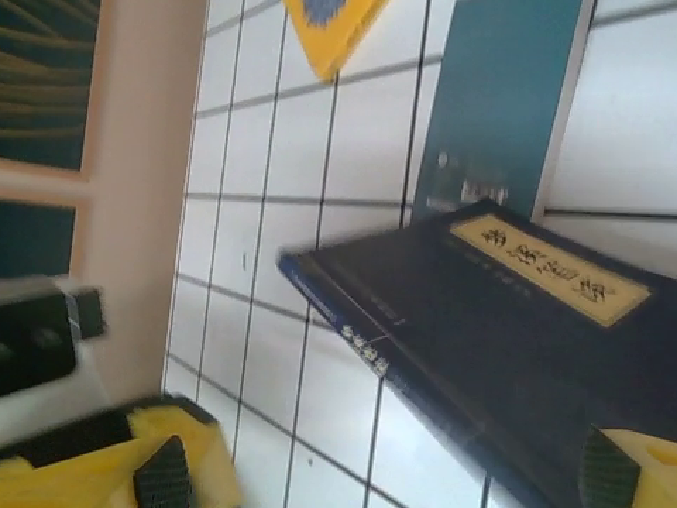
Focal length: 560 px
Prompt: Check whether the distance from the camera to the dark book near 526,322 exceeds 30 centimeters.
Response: no

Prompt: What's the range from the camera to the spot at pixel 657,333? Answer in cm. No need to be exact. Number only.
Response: 20

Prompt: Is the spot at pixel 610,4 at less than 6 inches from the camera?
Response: no

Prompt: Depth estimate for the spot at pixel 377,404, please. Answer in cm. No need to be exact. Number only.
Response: 39

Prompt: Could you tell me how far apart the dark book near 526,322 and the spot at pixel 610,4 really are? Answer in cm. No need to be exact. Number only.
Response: 18

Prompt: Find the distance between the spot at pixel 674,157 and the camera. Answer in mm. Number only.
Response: 245

